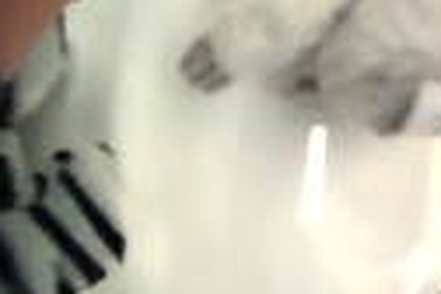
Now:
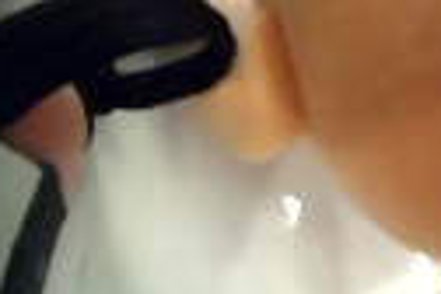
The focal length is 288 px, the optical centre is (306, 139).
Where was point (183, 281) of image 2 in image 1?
[429, 151]
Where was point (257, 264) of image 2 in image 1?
out of view
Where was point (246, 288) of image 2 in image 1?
out of view
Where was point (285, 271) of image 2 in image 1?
out of view
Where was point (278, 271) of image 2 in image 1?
out of view
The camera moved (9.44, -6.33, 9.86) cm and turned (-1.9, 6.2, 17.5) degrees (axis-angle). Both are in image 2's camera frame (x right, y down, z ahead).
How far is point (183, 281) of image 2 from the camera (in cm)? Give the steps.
In image 1: (429, 151)
Lens distortion: too large to triangulate
Depth ≈ 7.8 cm
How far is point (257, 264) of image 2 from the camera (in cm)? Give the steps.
In image 1: out of view, so can't triangulate
Depth ≈ 8.9 cm
